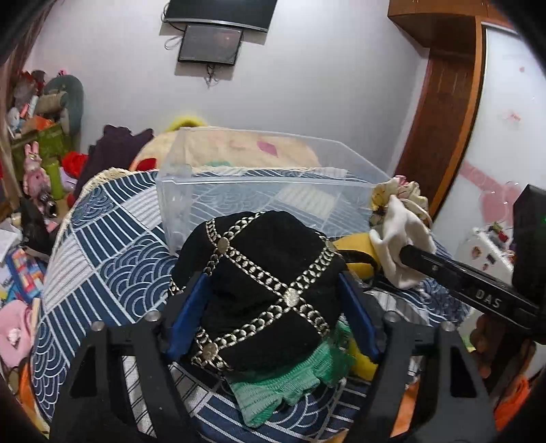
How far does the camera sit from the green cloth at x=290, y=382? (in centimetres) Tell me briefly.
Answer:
Estimated at 8.4 cm.
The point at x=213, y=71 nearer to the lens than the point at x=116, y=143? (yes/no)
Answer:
no
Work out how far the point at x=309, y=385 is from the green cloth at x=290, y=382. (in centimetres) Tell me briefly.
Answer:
approx 1.0 cm
